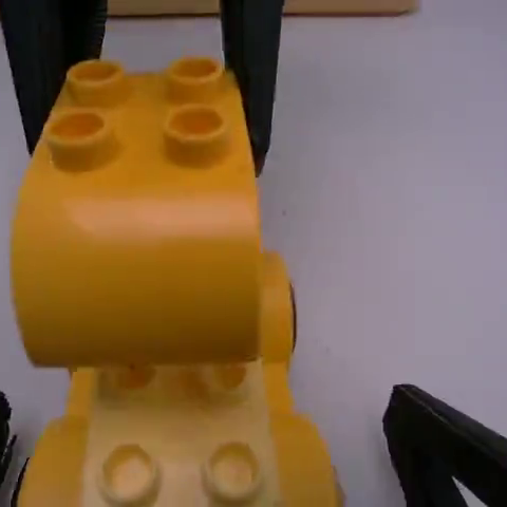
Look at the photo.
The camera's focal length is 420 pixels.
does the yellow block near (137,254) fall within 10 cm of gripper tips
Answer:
yep
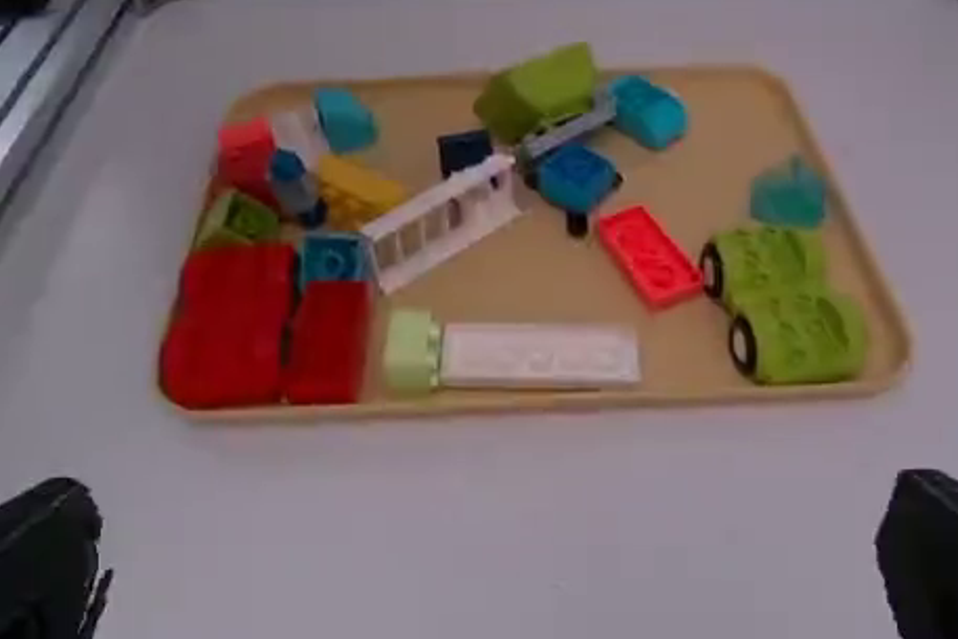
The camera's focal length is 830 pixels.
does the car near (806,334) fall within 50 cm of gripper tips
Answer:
yep
